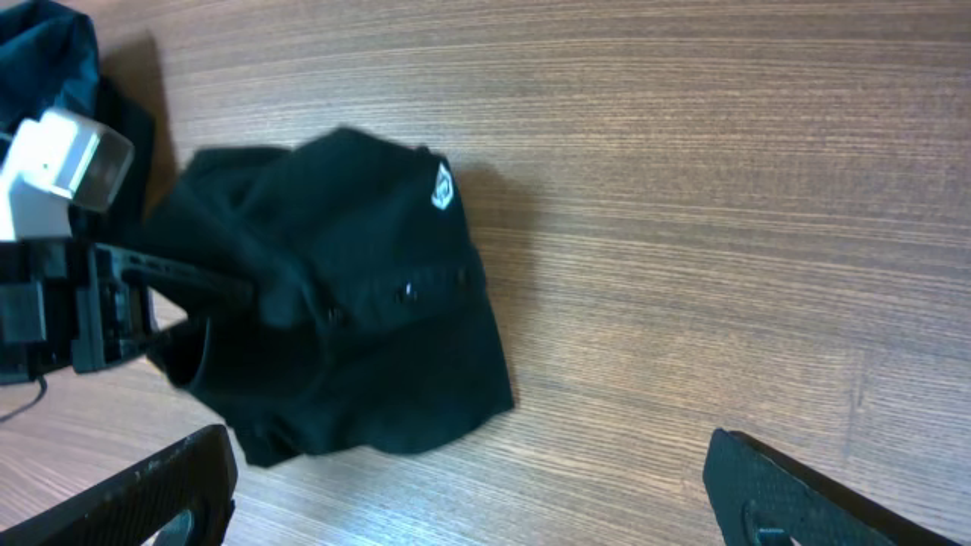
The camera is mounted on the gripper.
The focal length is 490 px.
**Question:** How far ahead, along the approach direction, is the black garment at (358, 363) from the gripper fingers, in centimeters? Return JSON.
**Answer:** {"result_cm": 15.7}

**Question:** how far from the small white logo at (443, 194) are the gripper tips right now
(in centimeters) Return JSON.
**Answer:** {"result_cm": 18.7}

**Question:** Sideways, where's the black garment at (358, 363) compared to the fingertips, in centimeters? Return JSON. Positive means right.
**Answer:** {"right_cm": -6.9}

